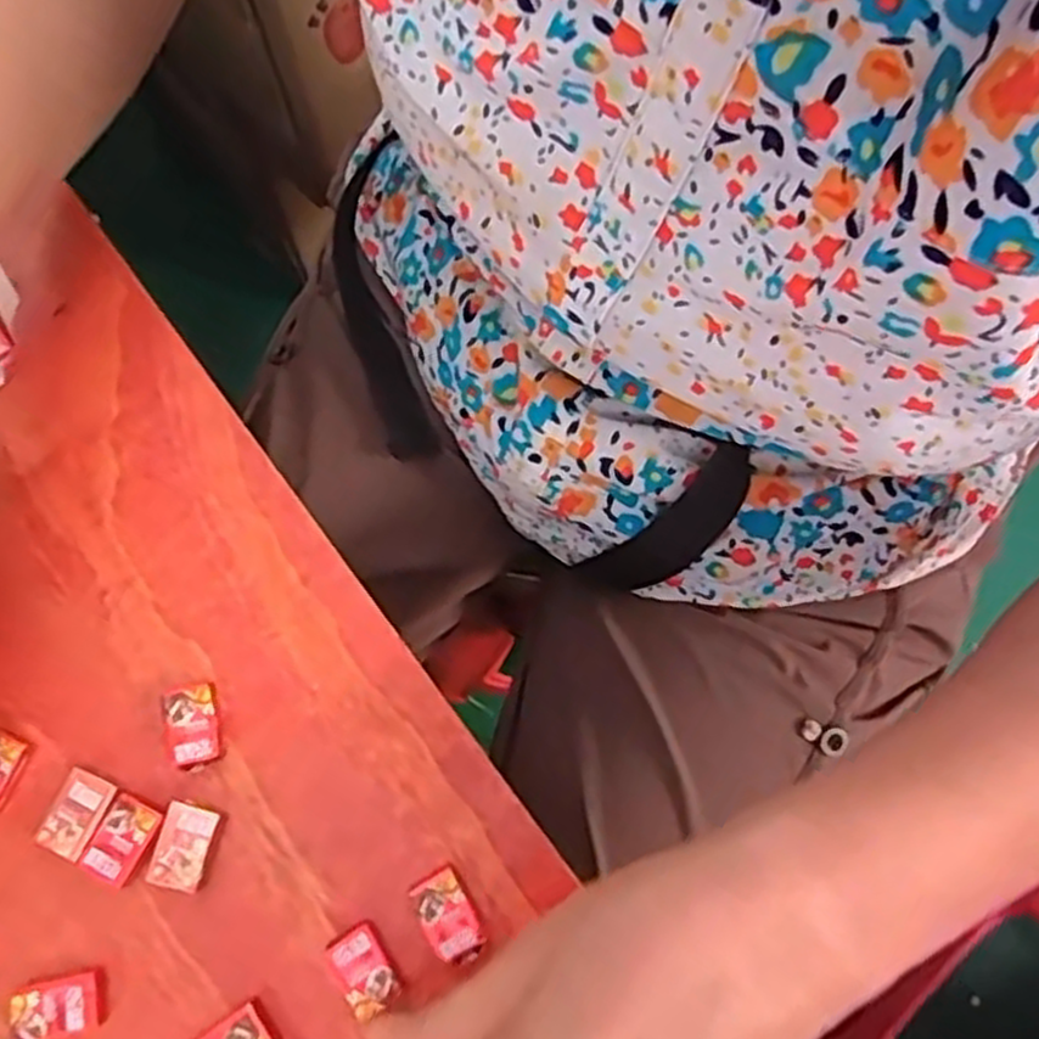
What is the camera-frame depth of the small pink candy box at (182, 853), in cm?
28.8
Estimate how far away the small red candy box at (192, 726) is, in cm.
29.8
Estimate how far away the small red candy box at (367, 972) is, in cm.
28.1
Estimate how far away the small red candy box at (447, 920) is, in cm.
28.6
